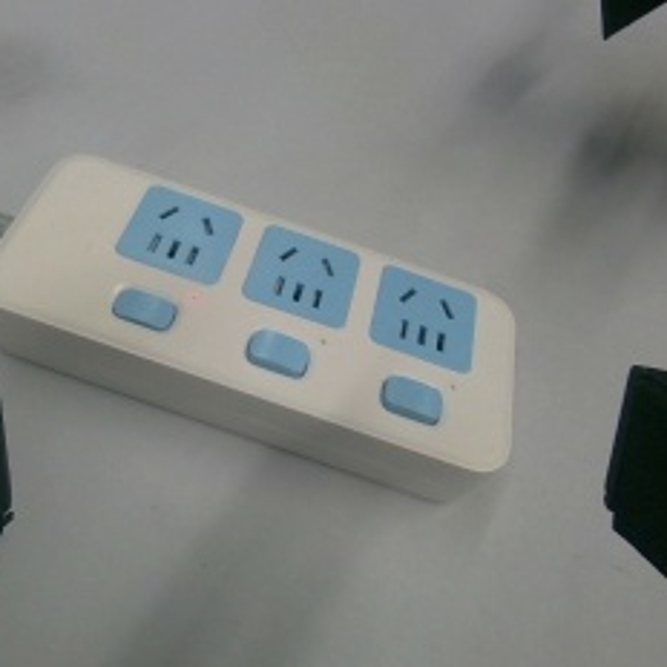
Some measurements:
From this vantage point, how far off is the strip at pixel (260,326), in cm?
19.1
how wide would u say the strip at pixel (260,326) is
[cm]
7.4
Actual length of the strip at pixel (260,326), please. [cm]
16.6
